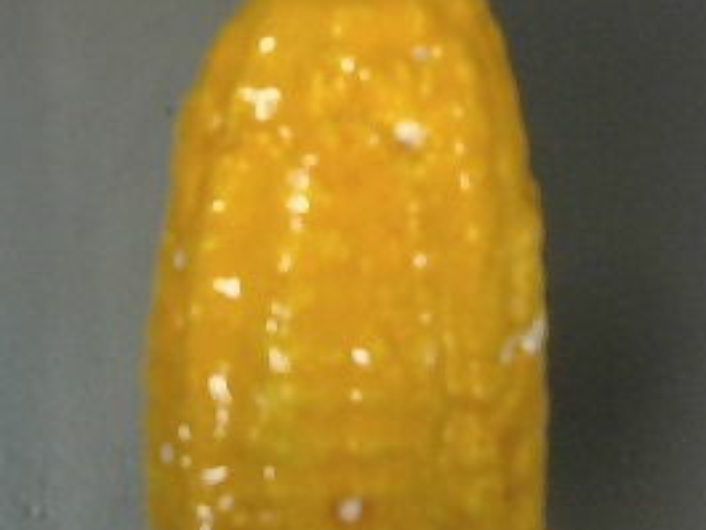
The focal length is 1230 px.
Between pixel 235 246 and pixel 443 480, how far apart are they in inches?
1.20

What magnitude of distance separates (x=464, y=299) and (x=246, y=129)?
0.027 m

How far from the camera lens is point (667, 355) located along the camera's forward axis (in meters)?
0.220

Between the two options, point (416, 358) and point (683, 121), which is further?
point (683, 121)

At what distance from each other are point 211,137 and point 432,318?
29 millimetres

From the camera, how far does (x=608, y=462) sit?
0.224m

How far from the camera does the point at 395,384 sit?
0.396 ft

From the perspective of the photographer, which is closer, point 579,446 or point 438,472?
point 438,472

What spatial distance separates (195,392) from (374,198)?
0.026 meters

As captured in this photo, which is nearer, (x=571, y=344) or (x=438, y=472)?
(x=438, y=472)

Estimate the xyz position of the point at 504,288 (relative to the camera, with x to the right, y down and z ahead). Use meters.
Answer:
(0.015, 0.002, 0.124)

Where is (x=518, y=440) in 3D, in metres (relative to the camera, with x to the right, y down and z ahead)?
(0.016, 0.017, 0.126)

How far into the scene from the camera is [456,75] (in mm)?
124

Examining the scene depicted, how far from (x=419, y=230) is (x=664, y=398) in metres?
0.114

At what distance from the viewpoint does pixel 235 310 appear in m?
0.121

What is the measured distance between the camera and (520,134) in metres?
0.129

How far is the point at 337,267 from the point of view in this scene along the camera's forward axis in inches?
4.75

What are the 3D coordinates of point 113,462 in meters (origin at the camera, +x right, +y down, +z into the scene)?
(-0.042, 0.035, 0.215)

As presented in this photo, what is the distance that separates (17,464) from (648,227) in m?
0.117

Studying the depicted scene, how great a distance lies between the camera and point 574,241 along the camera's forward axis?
0.702 ft

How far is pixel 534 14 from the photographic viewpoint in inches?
8.06
